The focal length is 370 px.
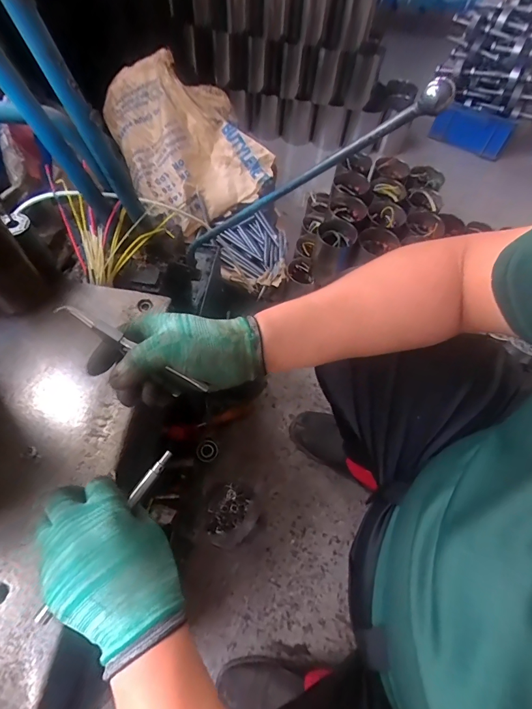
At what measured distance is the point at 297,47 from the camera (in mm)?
1260

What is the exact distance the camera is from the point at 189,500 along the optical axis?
2.509ft

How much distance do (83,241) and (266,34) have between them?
1125mm

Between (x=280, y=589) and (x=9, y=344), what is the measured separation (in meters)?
0.632

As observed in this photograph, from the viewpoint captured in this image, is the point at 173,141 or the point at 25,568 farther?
the point at 173,141

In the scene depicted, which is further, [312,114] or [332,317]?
[312,114]

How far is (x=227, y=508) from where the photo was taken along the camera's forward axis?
74.5cm

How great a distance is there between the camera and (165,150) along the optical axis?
91.3cm

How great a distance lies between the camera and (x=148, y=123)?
0.925 metres

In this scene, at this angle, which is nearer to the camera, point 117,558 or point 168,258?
point 117,558

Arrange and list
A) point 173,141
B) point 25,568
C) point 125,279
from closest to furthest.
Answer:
point 25,568, point 125,279, point 173,141

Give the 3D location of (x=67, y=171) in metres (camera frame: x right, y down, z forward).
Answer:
(-0.271, -0.250, 0.508)

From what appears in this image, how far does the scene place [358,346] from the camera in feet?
1.244

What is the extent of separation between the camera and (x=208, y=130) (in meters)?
0.935

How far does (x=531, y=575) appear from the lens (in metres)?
0.234

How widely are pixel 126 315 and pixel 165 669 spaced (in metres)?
0.367

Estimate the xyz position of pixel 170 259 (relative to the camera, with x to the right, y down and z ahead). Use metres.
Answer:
(-0.168, -0.168, 0.656)

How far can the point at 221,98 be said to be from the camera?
1025 millimetres

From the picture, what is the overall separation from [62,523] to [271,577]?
55.3cm

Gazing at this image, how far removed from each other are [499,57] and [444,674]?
5.978 ft

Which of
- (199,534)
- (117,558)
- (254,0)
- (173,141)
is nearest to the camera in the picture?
(117,558)

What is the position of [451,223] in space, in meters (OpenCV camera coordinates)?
(0.521, -0.369, 1.047)

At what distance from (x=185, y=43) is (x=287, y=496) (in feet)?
4.757
